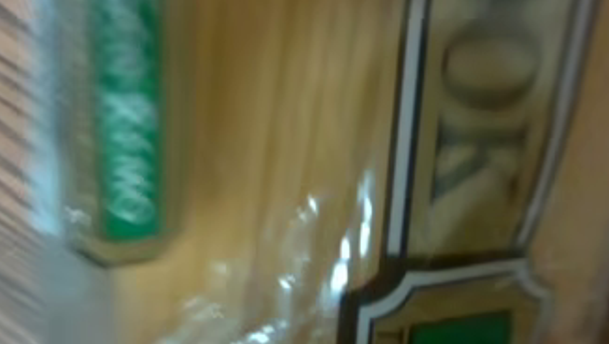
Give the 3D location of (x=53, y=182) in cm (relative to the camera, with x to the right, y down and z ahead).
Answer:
(-5.4, 0.2, 12.7)

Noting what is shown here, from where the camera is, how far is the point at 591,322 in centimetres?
10.8

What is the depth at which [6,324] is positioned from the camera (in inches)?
5.57

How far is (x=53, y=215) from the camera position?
13.0cm

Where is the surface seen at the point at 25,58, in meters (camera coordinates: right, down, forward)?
(-0.057, -0.023, 0.121)

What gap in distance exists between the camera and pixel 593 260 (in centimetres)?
10.5

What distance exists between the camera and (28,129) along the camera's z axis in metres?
0.125

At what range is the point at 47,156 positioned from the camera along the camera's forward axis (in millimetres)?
126

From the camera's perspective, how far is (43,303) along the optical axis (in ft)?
0.449

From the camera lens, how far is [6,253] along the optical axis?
13.6 cm

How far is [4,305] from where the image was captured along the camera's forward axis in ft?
0.459
